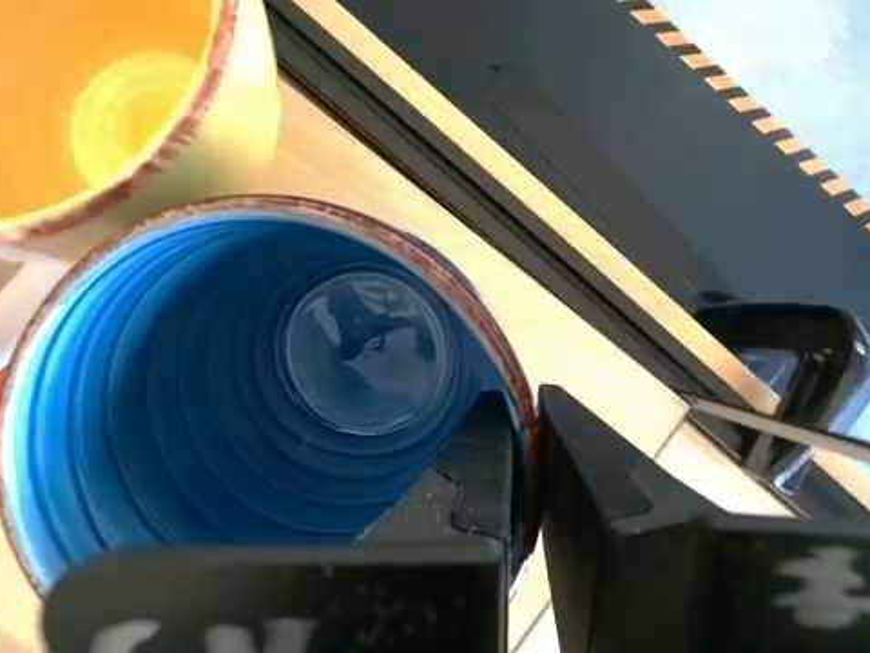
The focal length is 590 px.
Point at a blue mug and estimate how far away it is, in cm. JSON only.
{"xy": [263, 352], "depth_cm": 14.5}
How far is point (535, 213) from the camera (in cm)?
21.7
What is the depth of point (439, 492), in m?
0.069
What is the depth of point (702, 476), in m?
0.249
